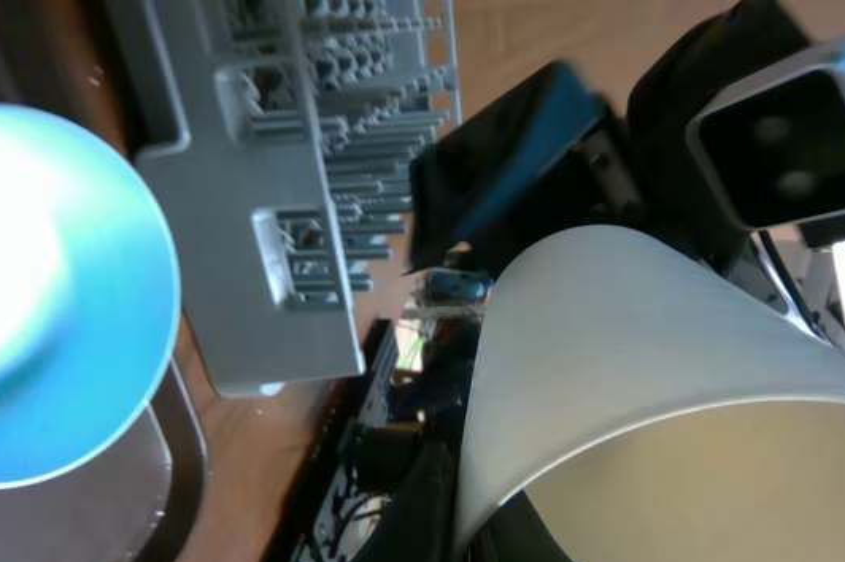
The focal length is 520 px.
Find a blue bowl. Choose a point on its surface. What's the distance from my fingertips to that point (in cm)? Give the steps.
Where the fingertips would meet: at (448, 469), depth ≈ 9.5 cm
Blue bowl: at (59, 259), depth ≈ 21.1 cm
Forward = object depth - fingertip depth = 21.1 - 9.5 = 11.6 cm
Right of the fingertips ≈ -16.2 cm
Down from the fingertips ≈ -4.5 cm
Total distance = √(forward² + right² + down²) = √(11.6² + (-16.2)² + (-4.5)²) = 20.4 cm
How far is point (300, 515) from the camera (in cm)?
43.0
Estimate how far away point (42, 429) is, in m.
0.181
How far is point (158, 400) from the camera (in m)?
0.279
